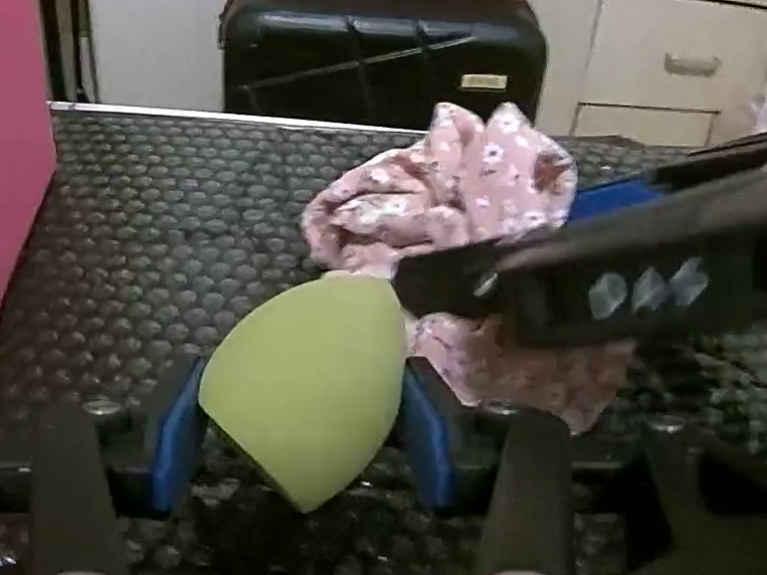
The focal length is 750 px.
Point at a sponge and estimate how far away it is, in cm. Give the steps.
Location: (305, 384)
Endpoints: (243, 451), (399, 304)
Size in the image = sqrt((399 - 243)**2 + (451 - 304)**2) = 214 px
Real size ~ 4.1 cm
Depth = focal length * real size / size in the image = 750 * 4.1 / 214 = 14.4 cm
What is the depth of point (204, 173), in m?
0.274
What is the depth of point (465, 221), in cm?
20.0
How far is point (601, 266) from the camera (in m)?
0.114
